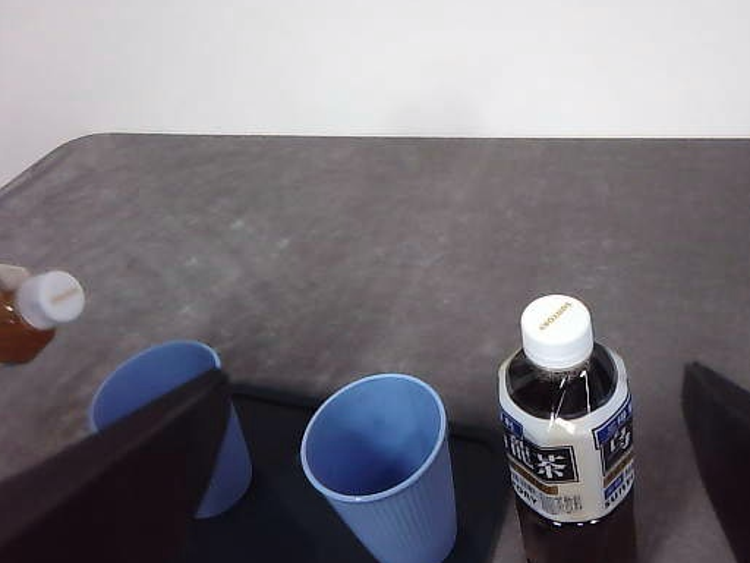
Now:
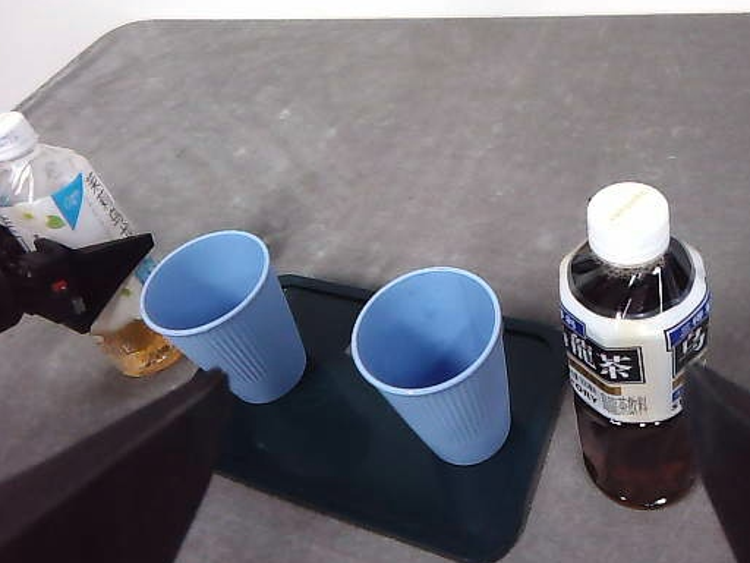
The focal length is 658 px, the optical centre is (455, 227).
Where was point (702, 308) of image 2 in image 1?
[625, 408]
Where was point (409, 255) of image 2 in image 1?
[358, 363]
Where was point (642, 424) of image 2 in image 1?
[579, 523]
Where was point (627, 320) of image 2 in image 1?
[559, 420]
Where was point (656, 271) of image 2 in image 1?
[583, 375]
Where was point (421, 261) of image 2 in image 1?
[370, 368]
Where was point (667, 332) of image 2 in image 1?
[594, 431]
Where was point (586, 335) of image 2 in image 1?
[524, 435]
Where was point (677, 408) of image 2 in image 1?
[610, 505]
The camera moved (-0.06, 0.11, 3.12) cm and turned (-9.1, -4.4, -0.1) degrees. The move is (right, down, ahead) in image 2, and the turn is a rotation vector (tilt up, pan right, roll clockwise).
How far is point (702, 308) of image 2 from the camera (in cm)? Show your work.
Match in image 1: (625, 408)
Lens distortion: small
Corrected for the turn = (625, 408) rotated by (9.1, 4.4, 0.1) degrees = (674, 303)
Disparity in x = 674 - 702 = -28 px
Pixels from centre = 674 - 455 = 219 px
Depth = (focal length × move right - pixels from centre × move ahead) / disparity = (658 × (-0.06) - 219 × 3.12) / (-28) = (-39.48 - 683.28) / (-28) = -722.76 / (-28) = 25.8 cm
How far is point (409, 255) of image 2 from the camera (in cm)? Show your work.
Match in image 1: (358, 363)
Lens distortion: small
Corrected for the turn = (358, 363) rotated by (9.1, 4.4, 0.1) degrees = (410, 256)
Disparity in x = 410 - 409 = 1 px, too small to triangulate
Estimated depth ≈ 54.0 cm
